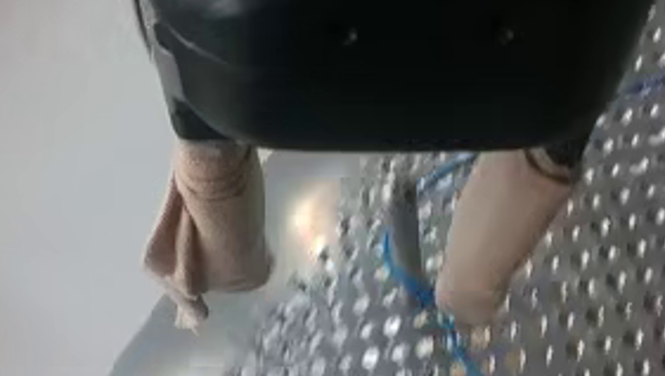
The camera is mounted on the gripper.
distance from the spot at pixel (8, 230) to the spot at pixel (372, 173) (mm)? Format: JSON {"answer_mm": 952}
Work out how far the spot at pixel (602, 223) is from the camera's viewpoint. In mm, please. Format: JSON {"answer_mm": 369}
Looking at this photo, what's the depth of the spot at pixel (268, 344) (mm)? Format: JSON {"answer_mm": 369}
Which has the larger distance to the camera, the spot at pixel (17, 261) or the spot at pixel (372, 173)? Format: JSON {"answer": "spot at pixel (17, 261)"}
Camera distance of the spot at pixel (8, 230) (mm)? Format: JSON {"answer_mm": 1167}
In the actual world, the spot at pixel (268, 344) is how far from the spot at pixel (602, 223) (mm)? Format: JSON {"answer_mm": 182}
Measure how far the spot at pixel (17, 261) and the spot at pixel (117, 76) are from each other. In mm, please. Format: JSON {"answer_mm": 351}
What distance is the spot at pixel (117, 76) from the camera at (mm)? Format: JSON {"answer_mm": 1242}
